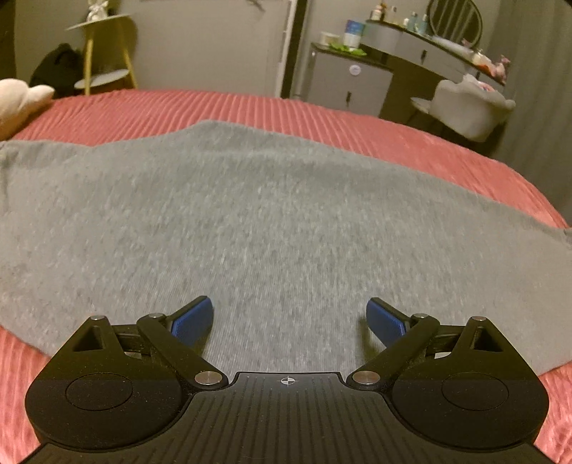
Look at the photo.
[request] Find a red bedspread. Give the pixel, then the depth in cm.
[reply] 250,106, 38.6 centimeters
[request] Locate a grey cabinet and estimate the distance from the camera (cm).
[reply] 346,82, 114.9 centimeters
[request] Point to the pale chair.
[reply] 468,104
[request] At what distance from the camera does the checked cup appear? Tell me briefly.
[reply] No checked cup in view, so I can't say.
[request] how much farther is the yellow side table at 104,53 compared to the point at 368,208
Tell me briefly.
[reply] Just about 93.0 centimeters.
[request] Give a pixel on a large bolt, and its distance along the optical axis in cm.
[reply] I can't spot any large bolt.
